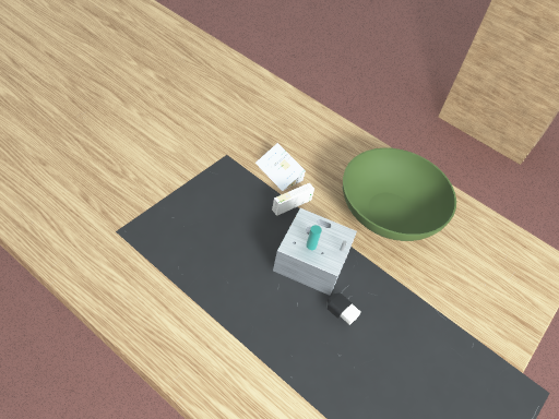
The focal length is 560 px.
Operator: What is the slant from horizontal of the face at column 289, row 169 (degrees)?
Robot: 29°
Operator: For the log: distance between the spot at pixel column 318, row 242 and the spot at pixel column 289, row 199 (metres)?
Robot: 0.11 metres
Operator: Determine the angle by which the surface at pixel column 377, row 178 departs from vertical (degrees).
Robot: 54°
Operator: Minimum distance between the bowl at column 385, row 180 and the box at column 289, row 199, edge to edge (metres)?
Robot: 0.05 metres
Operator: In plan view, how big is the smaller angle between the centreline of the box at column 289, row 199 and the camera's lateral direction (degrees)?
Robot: 34°
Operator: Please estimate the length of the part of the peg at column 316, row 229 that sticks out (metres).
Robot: 0.04 metres
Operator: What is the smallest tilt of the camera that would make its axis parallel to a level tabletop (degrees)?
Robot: 50°
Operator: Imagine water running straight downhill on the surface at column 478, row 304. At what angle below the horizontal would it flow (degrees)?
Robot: 0°
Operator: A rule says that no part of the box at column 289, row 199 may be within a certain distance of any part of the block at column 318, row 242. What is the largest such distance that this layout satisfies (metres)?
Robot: 0.04 metres
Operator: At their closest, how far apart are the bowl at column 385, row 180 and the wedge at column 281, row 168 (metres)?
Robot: 0.07 metres
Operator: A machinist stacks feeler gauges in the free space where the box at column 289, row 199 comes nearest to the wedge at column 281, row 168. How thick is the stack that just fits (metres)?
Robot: 0.03 metres
